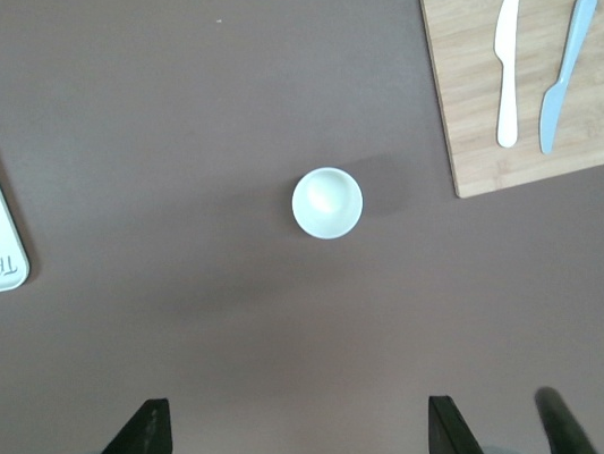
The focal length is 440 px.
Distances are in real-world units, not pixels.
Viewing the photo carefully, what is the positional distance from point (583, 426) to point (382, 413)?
29.5 centimetres

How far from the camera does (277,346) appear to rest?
607mm

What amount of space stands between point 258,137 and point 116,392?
1.380ft

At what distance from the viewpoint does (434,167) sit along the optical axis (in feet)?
1.769

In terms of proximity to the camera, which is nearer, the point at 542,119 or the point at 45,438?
the point at 542,119

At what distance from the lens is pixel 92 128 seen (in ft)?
1.832

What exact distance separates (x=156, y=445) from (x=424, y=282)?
0.481m

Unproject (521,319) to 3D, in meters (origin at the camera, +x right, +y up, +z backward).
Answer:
(0.299, -0.126, -0.573)

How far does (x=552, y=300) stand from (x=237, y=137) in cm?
46.4

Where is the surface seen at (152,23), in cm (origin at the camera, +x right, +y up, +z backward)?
(-17.3, 23.6, -52.6)

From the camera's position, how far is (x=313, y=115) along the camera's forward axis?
0.536 m

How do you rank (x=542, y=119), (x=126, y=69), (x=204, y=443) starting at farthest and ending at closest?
(x=204, y=443) > (x=126, y=69) > (x=542, y=119)

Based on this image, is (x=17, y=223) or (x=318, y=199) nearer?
(x=318, y=199)

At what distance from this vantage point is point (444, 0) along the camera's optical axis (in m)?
0.483

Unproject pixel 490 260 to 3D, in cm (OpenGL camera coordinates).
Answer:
(24.7, -4.4, -55.9)

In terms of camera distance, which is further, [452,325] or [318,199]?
[452,325]

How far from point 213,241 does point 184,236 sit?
0.127 feet

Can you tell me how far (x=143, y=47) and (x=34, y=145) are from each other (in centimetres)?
18.7

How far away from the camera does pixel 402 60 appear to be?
1.688 ft

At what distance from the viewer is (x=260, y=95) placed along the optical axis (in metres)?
0.536

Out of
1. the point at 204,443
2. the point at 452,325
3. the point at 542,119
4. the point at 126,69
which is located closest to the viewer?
the point at 542,119

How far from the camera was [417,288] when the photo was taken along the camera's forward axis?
57.5 cm

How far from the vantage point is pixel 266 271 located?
584mm
